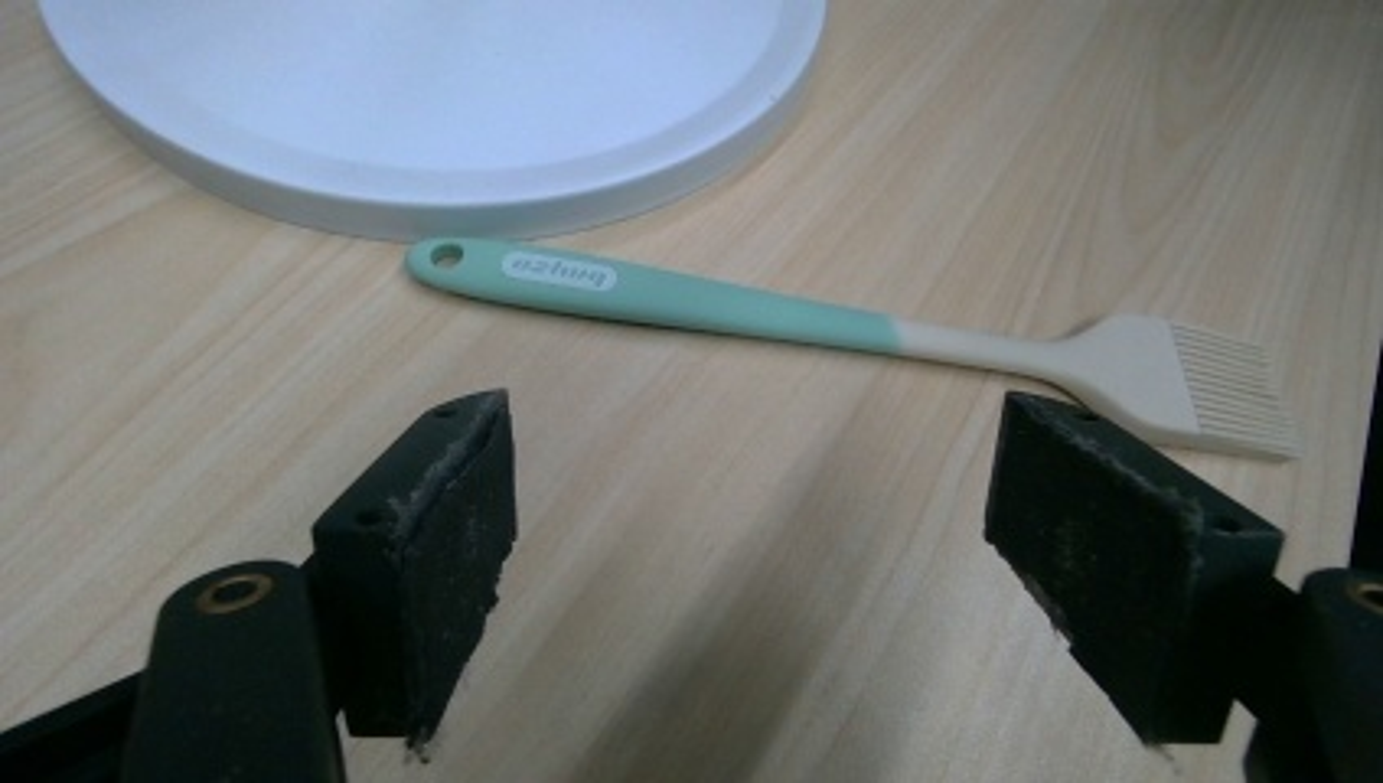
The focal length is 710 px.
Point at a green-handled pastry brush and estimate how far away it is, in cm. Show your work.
Position in the image: (735, 308)
Edges: (446, 238), (1290, 407)
Apparent size = sqrt((1290 - 446)^2 + (407 - 238)^2) = 861 px
Physical size: about 20.2 cm
Distance = focal length * physical size / apparent size = 710 * 20.2 / 861 = 16.7 cm
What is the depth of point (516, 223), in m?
0.160
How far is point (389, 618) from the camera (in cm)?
6.5
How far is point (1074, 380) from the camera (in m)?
0.160
